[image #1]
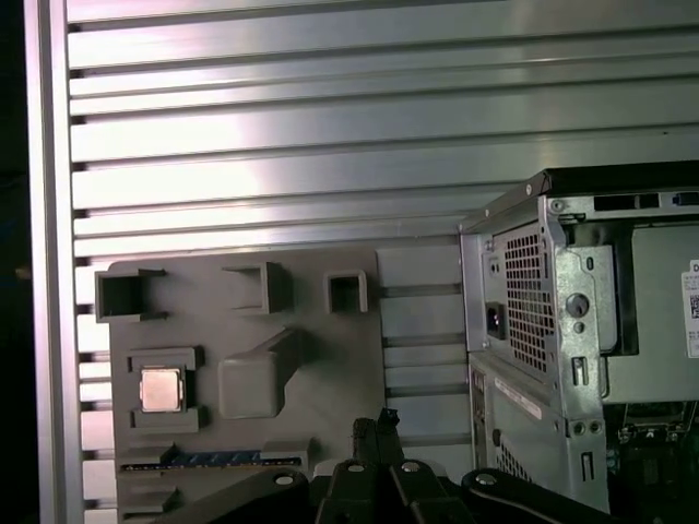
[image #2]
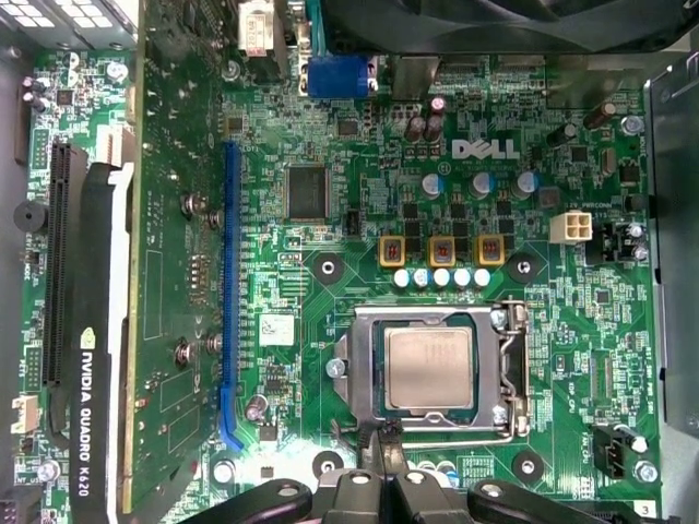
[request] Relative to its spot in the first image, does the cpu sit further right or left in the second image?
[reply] right
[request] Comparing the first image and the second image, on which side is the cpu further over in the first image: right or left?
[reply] left
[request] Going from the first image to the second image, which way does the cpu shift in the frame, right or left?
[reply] right
